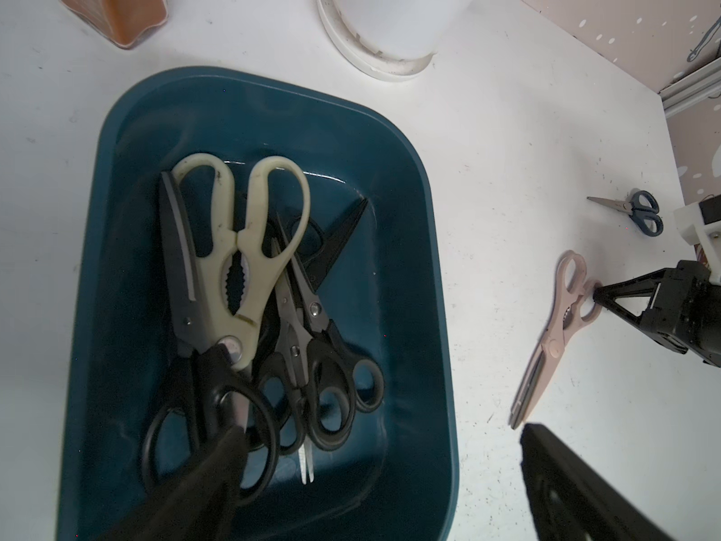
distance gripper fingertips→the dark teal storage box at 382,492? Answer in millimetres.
From the end effector fingertips to the dark teal storage box at 382,492 it is 131 millimetres.
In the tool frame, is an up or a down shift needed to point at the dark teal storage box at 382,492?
To aim directly at the dark teal storage box at 382,492, the end effector must shift, in its own frame, down.
